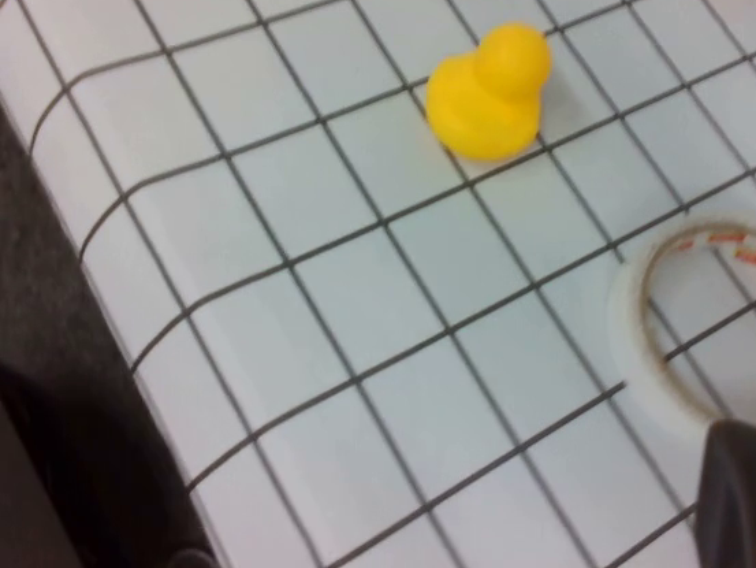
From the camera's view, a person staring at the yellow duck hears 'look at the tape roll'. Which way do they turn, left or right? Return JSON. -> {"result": "right"}
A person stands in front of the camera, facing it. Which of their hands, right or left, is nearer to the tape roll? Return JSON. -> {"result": "left"}
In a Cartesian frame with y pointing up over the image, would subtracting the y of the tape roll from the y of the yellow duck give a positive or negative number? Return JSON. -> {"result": "positive"}
